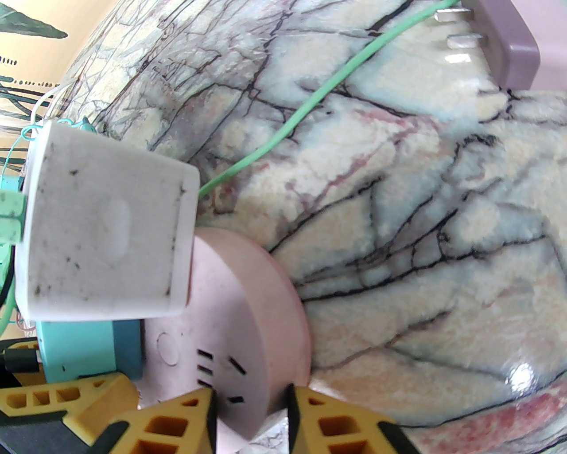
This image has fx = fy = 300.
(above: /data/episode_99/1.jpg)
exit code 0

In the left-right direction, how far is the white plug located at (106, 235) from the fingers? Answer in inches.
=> 1.7 to the left
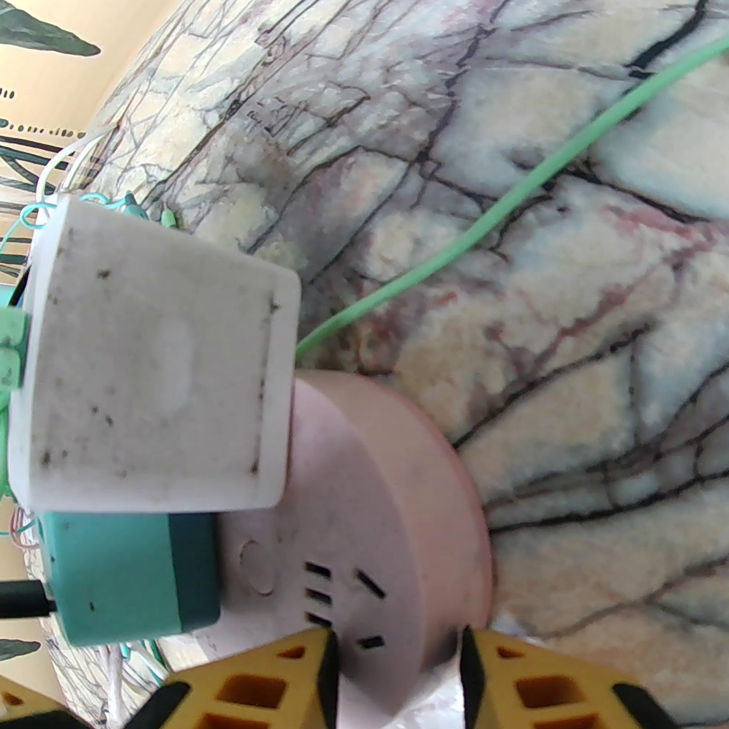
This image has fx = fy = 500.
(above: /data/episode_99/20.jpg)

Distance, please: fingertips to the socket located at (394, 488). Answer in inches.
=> 1.1
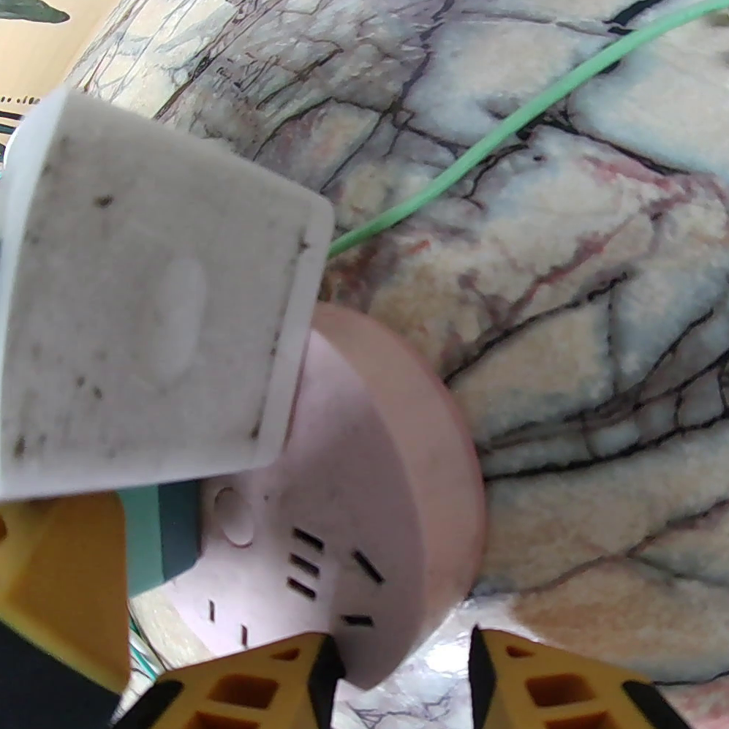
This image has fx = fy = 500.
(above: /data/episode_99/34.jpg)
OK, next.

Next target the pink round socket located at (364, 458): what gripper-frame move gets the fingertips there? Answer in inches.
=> 0.4 to the left, 1.2 up, 0.5 forward
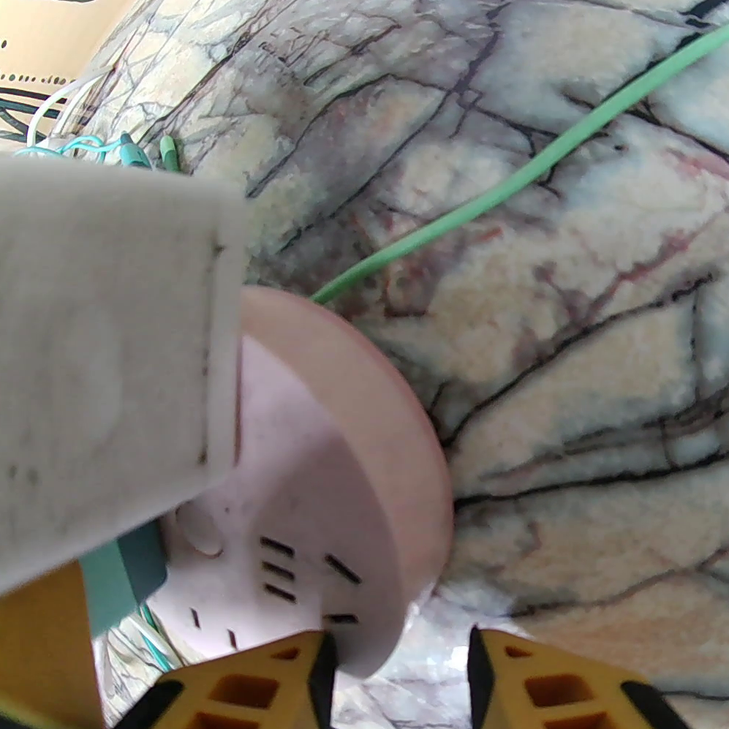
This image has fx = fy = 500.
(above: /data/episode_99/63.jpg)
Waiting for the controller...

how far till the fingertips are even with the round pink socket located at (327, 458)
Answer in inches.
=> 0.4
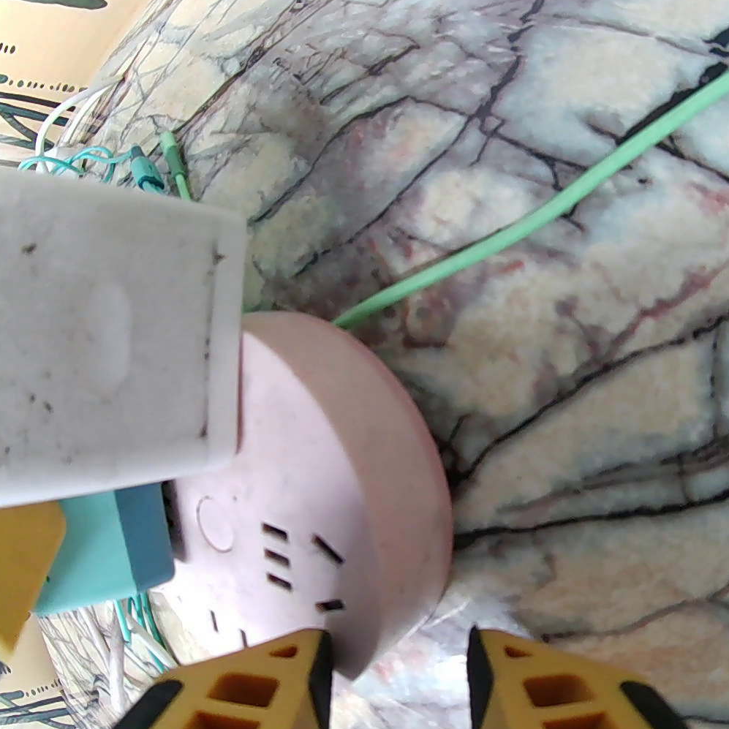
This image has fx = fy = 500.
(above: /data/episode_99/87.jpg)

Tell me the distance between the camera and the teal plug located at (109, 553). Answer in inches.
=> 3.6
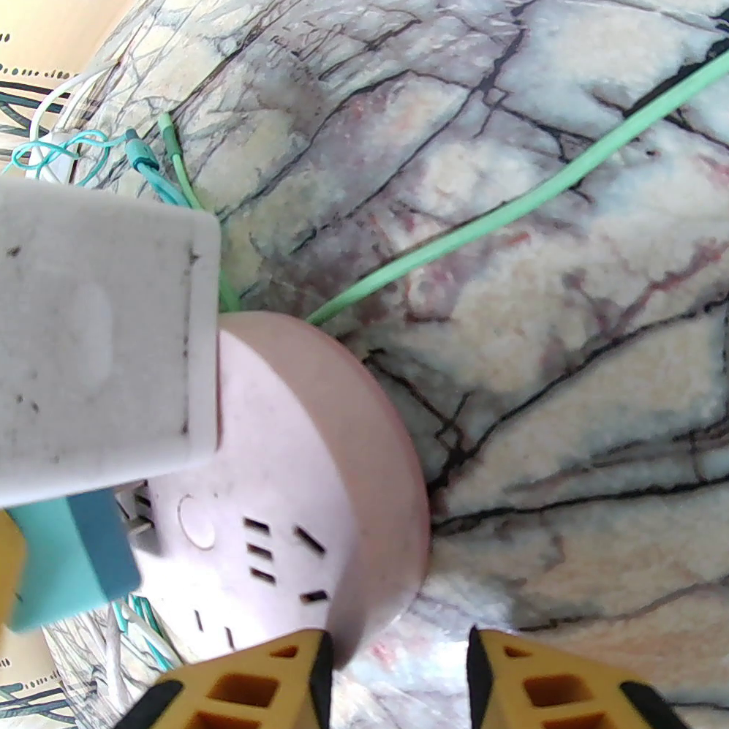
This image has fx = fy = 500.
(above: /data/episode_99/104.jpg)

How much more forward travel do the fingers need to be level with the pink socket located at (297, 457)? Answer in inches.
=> 0.5
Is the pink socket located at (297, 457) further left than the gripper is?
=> Yep.
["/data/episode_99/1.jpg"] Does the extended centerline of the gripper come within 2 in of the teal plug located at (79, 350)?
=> Nope.
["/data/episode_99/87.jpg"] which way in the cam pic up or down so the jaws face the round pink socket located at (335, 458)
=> up
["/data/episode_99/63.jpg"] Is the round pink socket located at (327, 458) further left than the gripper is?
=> Yep.
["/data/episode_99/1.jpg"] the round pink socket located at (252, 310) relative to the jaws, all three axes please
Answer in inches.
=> 0.1 to the left, 1.0 up, 0.3 forward
